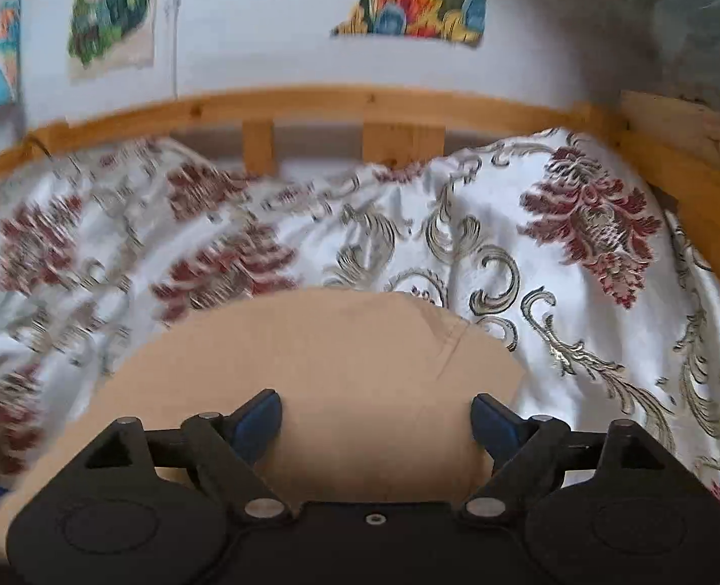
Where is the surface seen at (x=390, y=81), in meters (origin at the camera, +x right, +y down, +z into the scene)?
(0.043, -0.328, 0.522)

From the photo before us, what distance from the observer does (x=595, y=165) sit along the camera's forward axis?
0.334 m

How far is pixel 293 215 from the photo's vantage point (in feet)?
1.452

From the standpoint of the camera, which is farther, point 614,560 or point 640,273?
point 640,273

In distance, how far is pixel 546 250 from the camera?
28.8 cm

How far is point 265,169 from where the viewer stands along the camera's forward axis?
0.558m

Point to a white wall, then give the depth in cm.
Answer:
[251,36], 50.8 cm

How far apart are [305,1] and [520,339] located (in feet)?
1.917

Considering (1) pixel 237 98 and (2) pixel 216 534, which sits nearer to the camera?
(2) pixel 216 534

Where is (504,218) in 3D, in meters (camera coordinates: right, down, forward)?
(0.130, -0.068, 0.323)

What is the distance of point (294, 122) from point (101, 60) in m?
0.480

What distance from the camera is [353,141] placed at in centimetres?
53.6

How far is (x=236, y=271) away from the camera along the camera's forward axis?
367mm

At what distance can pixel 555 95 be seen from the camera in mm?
484

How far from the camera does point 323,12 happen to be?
47.7 cm

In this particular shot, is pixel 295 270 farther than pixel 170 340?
Yes

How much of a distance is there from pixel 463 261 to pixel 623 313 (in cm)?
14.9

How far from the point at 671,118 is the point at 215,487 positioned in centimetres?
53.8
